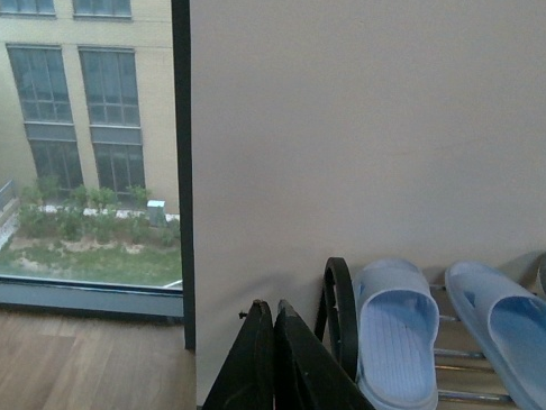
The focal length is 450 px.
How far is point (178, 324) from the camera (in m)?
1.22
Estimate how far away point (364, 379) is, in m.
0.47
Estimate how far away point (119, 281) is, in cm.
125.8
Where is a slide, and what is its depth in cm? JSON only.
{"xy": [398, 336], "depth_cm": 51.8}
